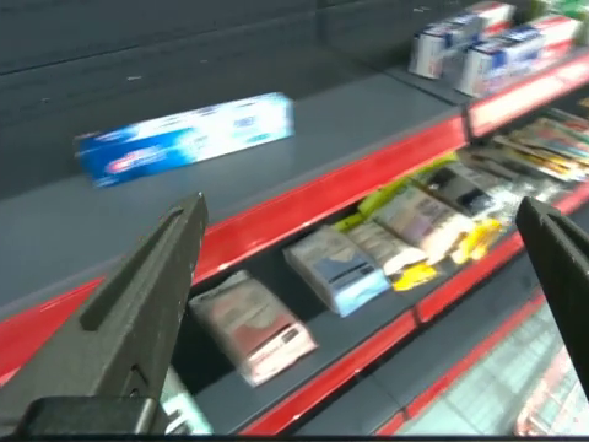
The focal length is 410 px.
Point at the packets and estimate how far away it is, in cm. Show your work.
Location: (347, 265)
Opposite edges: (315, 289), (360, 248)
Size in pixels = √((360 - 315)² + (289 - 248)²) = 61 px
Real size ≈ 13.0 cm
Distance from the camera = focal length · real size / size in pixels = 410 · 13.0 / 61 = 87.4 cm
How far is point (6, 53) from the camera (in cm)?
46.8
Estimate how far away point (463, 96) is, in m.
0.53
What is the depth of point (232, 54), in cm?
62.0
